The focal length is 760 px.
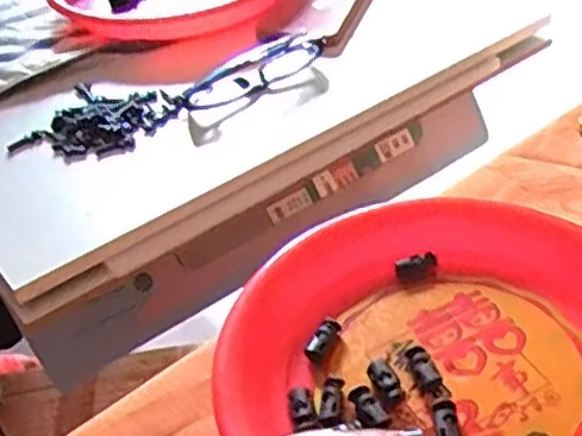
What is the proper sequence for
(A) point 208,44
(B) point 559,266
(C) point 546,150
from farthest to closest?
(A) point 208,44 > (C) point 546,150 > (B) point 559,266

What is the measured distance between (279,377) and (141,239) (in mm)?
154

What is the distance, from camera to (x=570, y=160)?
1.851ft

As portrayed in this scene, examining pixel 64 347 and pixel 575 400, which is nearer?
pixel 575 400

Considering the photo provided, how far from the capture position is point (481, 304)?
1.499ft

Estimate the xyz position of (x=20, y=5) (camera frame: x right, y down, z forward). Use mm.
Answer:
(-281, -221, 837)

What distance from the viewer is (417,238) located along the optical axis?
491mm

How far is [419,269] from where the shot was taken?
19.09 inches

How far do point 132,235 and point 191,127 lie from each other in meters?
0.133

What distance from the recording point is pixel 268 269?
473mm

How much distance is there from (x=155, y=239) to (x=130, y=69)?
22.2 cm

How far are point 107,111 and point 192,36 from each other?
13.4 cm

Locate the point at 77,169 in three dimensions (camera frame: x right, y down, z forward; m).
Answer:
(-0.159, -0.036, 0.591)

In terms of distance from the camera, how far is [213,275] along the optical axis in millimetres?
681

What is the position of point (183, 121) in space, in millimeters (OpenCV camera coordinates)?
(-85, -76, 623)

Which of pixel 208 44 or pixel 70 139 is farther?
pixel 208 44

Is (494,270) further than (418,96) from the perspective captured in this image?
No

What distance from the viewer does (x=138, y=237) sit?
0.522m

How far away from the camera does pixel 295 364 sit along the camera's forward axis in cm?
43.8

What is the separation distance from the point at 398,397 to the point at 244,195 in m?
0.217

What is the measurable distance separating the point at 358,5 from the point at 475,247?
1.087ft

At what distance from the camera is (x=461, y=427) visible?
0.390 m

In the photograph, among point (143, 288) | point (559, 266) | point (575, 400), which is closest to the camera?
point (575, 400)
